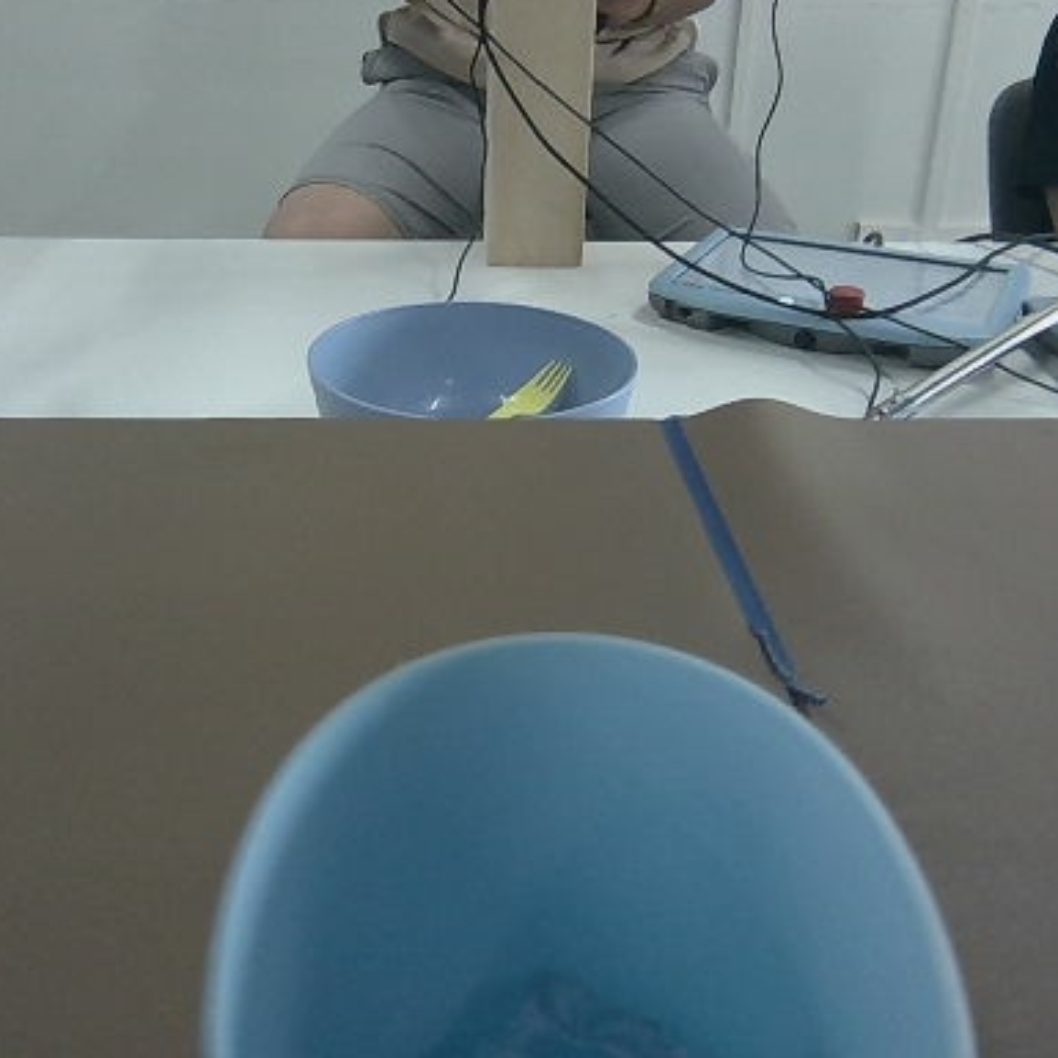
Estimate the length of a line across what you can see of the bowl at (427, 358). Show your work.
True span ≈ 19.6 cm
Edge pixels: (309, 361), (636, 361)
Span in the image = 636 - 309 = 327 px
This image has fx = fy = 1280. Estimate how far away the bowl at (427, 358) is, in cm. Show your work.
Depth = focal length · true span / span in the image = 1280 · 19.6 / 327 = 76.7 cm
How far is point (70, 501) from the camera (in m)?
0.569
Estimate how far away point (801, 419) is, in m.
0.657
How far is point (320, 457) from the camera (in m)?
0.614
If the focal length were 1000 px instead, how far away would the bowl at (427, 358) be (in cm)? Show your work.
Depth = focal length · true span / span in the image = 1000 · 19.6 / 327 = 59.9 cm
